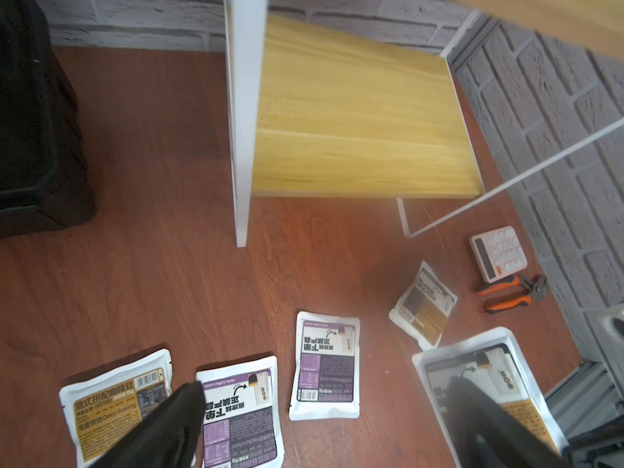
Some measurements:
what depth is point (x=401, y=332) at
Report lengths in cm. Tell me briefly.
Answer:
40.3 centimeters from the camera.
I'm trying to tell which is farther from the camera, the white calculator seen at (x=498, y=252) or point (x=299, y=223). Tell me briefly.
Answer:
The white calculator seen at (x=498, y=252), by depth.
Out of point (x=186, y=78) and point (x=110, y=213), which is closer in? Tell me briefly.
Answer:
Looks like point (x=110, y=213).
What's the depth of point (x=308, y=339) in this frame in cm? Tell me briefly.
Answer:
35.8 centimeters from the camera.
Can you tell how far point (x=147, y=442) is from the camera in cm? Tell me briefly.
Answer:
Its depth is about 6.2 centimeters.
